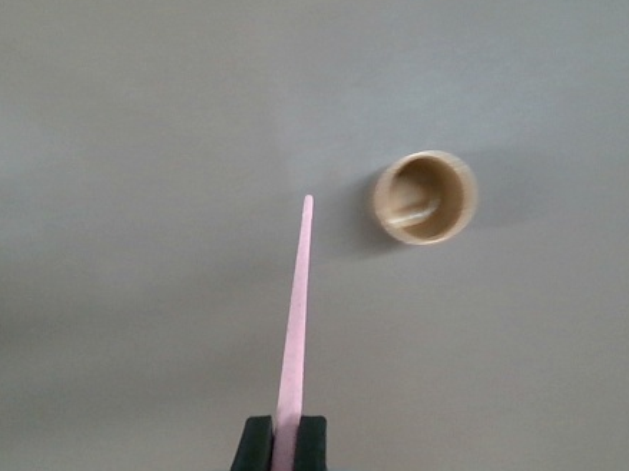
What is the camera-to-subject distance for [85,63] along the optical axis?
1.964 feet

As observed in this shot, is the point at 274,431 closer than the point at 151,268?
Yes

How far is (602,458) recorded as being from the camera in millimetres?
625

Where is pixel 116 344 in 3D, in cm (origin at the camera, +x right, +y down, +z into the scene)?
(-22.4, 12.3, 62.7)

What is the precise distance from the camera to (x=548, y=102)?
1.935 ft

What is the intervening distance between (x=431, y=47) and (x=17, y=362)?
579 millimetres

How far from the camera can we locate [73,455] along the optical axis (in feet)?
2.099

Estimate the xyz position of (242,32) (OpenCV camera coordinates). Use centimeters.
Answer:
(-7.6, -21.6, 59.2)

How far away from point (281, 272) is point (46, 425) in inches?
12.91

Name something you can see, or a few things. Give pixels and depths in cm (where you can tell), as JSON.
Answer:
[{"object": "orange-brown cup", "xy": [424, 198], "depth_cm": 58.2}, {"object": "chopstick", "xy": [294, 314]}]

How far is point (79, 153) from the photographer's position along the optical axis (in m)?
0.608

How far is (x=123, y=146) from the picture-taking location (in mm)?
606

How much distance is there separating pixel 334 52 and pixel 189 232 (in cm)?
25.0

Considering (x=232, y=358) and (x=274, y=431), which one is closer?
(x=274, y=431)

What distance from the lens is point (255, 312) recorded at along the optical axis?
61.9 centimetres

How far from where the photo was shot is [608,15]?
0.580 m

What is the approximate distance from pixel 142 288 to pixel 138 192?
0.107m

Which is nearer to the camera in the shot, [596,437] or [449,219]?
[449,219]
